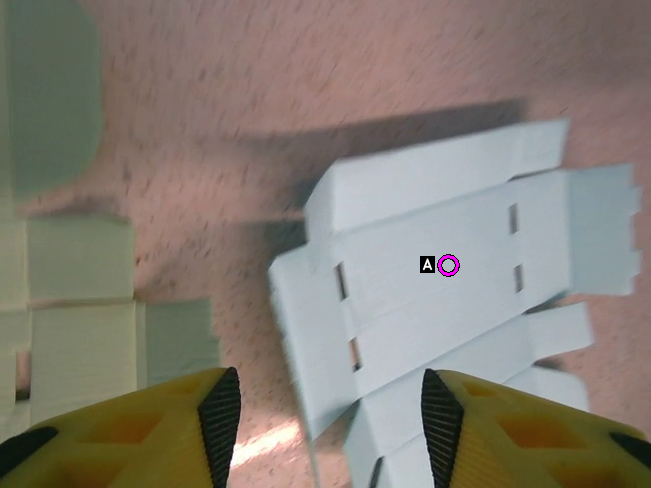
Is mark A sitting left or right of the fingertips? right
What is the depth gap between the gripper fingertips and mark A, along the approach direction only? 16 cm
